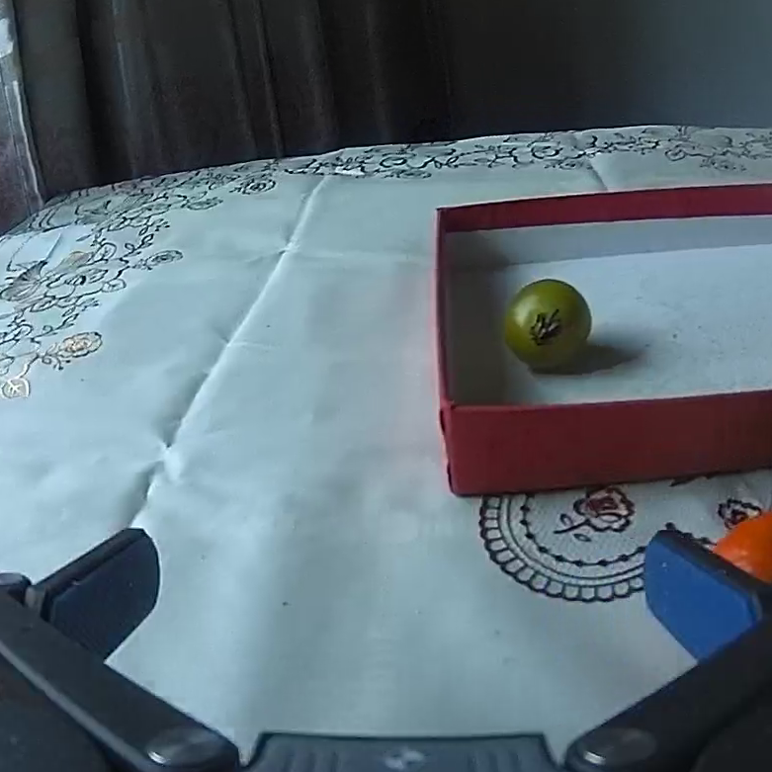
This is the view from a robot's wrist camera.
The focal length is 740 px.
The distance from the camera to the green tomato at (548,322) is 0.27 m.
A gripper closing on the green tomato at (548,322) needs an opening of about 0.03 m.
